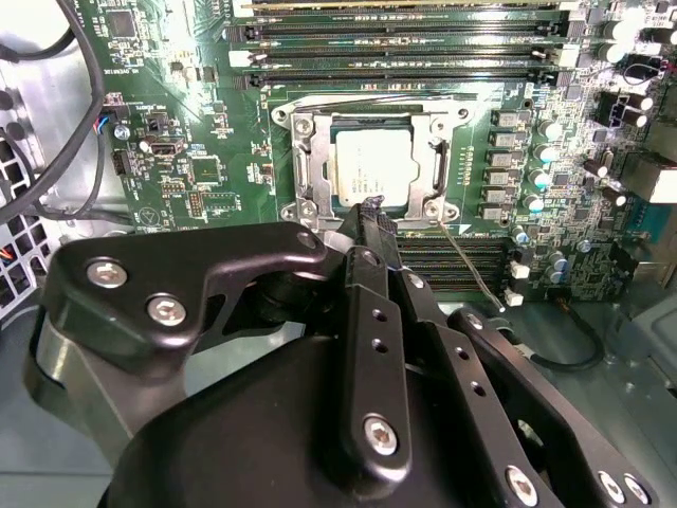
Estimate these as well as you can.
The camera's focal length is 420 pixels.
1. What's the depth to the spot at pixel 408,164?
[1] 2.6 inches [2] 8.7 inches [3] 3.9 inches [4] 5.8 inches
2
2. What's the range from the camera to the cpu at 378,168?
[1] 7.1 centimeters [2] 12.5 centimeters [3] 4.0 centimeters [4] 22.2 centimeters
4
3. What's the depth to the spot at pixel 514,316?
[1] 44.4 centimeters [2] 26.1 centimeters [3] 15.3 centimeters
2
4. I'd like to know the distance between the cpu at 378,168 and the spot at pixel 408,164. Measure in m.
0.016 meters
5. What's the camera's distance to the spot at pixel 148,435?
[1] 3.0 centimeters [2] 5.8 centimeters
2
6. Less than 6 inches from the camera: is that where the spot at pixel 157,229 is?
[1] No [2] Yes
1
